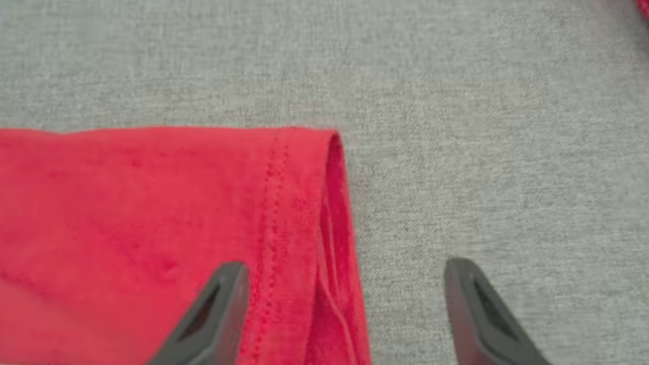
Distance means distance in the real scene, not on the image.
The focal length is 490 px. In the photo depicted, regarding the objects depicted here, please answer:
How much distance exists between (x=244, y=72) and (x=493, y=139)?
0.093 meters

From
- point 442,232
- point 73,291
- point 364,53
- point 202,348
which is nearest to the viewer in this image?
point 202,348

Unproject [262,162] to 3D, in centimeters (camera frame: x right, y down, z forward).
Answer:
(-1.8, -0.6, 14.3)

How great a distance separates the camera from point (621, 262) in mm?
150

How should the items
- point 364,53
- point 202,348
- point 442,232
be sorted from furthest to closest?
1. point 364,53
2. point 442,232
3. point 202,348

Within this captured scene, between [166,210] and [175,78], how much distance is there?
62 millimetres

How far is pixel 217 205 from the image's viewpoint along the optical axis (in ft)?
0.464

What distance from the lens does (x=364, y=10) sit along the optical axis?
205 millimetres

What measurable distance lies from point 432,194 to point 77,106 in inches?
5.07

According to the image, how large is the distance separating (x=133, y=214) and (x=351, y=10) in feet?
0.392

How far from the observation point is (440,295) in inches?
5.68

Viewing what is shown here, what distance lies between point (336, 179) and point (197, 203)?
0.139 feet

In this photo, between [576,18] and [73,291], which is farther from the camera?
[576,18]

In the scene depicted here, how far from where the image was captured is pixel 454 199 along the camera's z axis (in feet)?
0.525

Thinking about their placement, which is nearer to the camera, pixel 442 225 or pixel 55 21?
pixel 442 225

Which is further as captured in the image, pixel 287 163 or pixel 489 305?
pixel 287 163

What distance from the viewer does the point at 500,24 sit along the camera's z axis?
201 millimetres

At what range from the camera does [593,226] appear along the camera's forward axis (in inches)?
6.14

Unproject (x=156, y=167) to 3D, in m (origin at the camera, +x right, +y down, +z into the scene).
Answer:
(-0.051, -0.005, 0.149)

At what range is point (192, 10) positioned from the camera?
0.204 meters

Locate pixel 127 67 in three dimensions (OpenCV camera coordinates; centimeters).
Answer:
(-7.4, -4.3, 18.7)

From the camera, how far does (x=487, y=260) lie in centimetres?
15.0

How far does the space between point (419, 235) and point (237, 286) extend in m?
0.076
